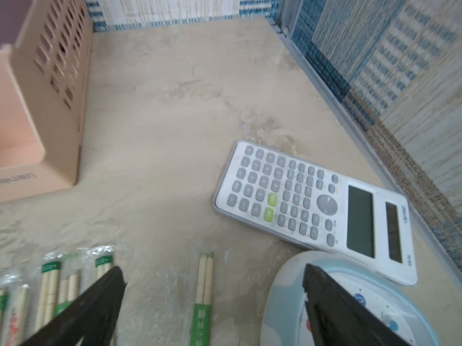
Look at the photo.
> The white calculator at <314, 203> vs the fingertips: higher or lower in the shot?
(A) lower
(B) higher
(B)
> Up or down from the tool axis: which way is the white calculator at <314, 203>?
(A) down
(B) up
(A)
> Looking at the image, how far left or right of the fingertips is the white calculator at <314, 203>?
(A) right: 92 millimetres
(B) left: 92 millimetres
(A)
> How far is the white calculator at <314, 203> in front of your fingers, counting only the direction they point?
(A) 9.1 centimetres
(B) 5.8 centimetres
(A)
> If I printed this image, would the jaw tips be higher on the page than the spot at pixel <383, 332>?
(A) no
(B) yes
(B)
